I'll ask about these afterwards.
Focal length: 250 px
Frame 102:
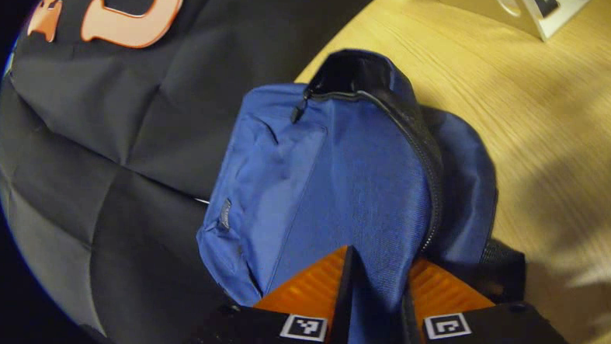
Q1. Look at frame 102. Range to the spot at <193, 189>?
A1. approximately 72.0cm

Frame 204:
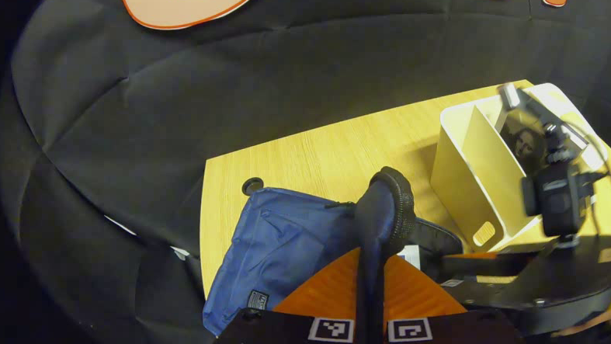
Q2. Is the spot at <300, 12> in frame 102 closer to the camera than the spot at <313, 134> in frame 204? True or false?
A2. true

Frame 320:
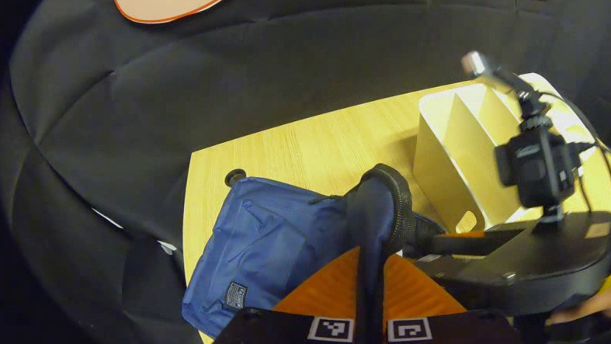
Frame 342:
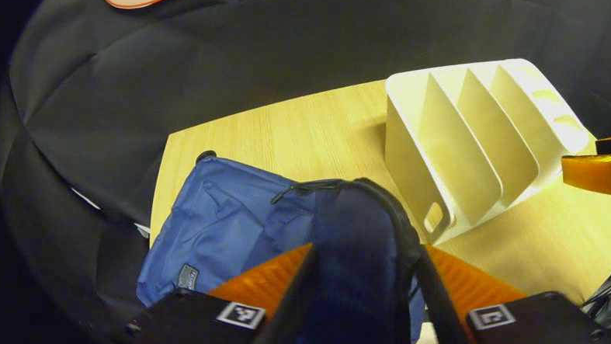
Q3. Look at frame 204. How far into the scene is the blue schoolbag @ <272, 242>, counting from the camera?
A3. approximately 39.3cm

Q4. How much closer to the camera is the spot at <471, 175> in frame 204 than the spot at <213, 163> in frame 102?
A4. 43.0cm

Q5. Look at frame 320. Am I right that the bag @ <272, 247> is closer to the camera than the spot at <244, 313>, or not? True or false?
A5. false

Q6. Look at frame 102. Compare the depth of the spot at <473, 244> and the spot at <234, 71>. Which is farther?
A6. the spot at <234, 71>

